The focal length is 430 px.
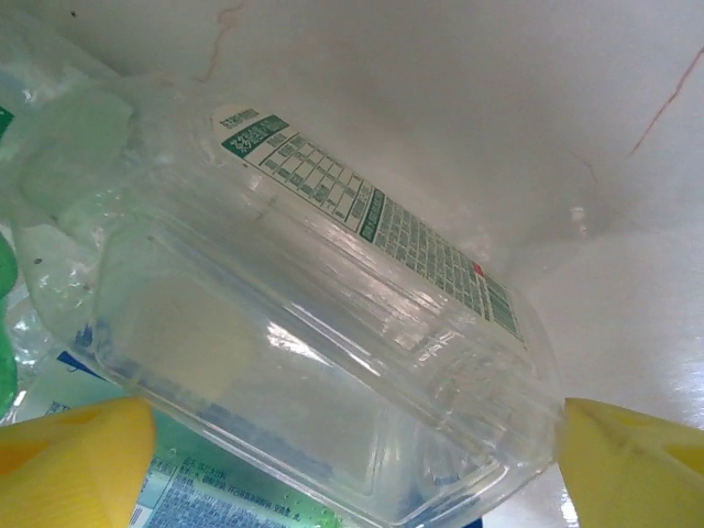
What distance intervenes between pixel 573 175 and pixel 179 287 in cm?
9.7

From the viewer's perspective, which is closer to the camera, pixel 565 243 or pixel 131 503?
pixel 131 503

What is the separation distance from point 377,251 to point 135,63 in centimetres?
7.8

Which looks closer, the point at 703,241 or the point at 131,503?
the point at 131,503

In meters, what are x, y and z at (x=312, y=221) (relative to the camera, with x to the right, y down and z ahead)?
(-0.007, -0.008, 0.083)

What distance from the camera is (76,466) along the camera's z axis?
0.070m

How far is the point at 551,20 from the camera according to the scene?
92mm

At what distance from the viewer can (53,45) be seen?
102mm

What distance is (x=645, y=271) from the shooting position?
12.1 cm

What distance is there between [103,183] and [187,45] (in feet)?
0.151

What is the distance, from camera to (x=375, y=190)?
114 millimetres

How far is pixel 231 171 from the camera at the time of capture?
80 millimetres

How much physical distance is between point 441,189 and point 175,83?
0.072 m

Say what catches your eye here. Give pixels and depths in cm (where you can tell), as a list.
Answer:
- clear bottle (319, 341)
- table (528, 110): 10.2 cm

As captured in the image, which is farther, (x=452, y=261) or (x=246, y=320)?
(x=452, y=261)

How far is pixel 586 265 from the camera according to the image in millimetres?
122

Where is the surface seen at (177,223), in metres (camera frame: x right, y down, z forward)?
(-0.030, -0.007, 0.076)

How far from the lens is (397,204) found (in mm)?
118
